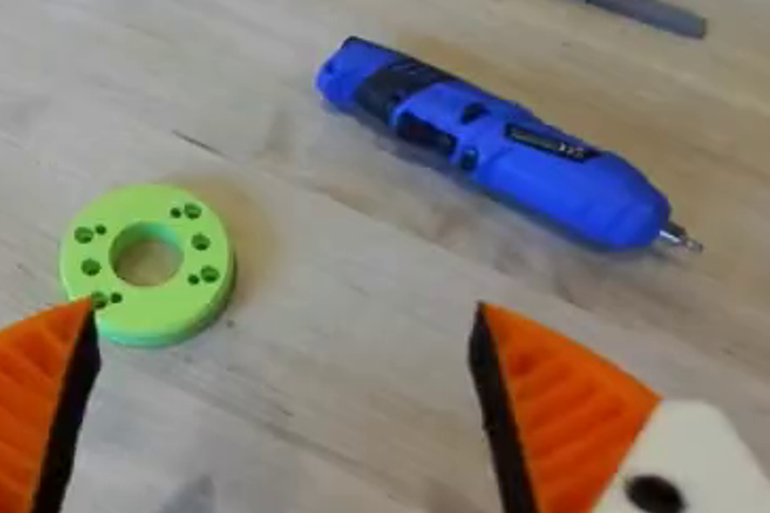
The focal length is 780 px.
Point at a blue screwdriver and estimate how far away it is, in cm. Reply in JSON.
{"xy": [565, 179], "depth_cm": 40.6}
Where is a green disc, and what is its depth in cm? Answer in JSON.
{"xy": [149, 316], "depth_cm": 38.4}
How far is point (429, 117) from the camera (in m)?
0.427
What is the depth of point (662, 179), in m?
0.459
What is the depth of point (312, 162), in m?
0.450
